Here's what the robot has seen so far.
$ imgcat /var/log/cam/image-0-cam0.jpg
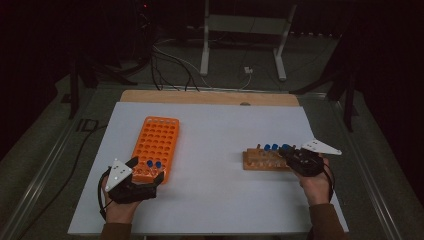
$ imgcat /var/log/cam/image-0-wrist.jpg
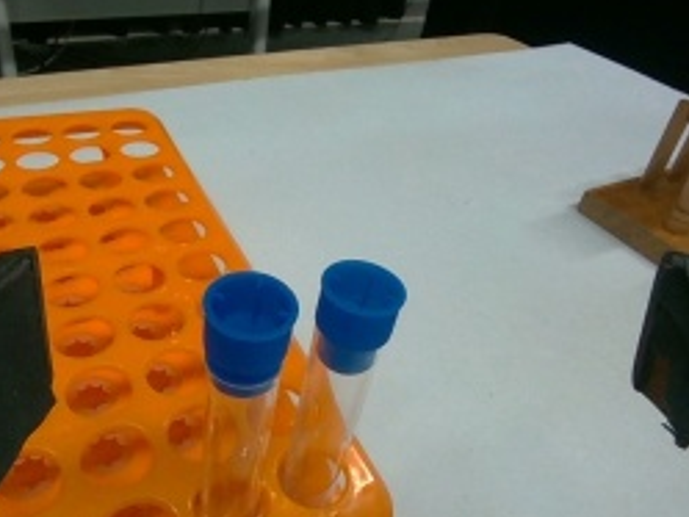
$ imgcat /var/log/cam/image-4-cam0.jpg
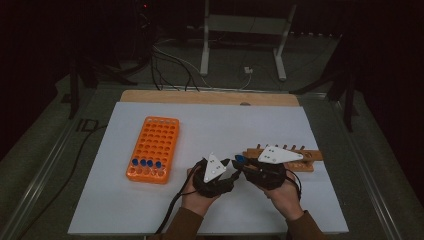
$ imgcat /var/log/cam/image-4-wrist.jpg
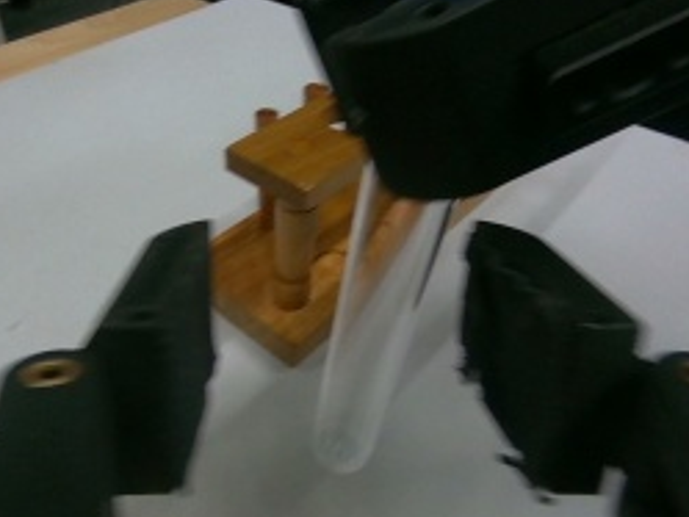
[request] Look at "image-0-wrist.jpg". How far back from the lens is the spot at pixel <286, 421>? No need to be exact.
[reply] I'd say 17 cm.
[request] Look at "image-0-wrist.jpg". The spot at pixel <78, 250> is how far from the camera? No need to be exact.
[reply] Maybe 21 cm.
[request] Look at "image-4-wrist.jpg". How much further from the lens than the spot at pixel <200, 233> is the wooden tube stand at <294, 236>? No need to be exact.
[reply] The wooden tube stand at <294, 236> sits 12 cm further back.
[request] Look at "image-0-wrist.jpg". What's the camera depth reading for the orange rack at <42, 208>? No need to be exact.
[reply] About 23 cm.
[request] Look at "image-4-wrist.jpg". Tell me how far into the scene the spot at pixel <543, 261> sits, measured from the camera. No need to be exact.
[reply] It's roughly 9 cm from the lens.
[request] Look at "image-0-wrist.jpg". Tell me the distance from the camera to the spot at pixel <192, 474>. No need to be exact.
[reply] It's about 15 cm away.
